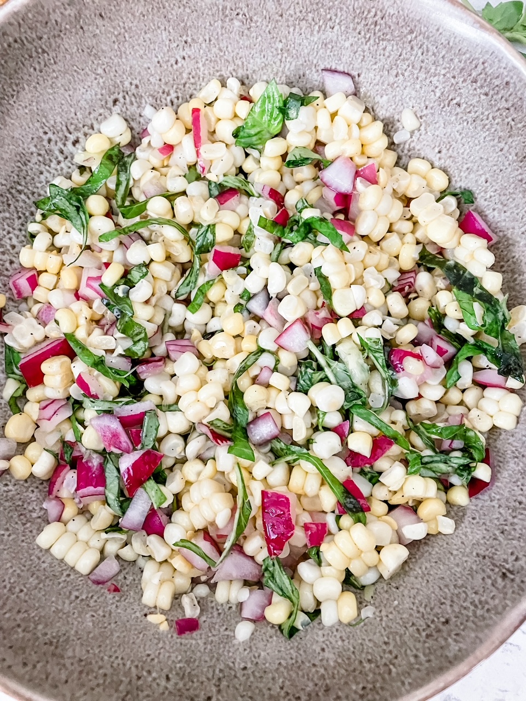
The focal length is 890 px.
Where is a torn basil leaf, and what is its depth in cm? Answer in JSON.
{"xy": [262, 120], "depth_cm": 33.5}
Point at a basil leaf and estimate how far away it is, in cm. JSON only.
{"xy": [239, 515], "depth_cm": 30.7}
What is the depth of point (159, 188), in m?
0.34
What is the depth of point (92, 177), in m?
0.34
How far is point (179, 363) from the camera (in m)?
0.32
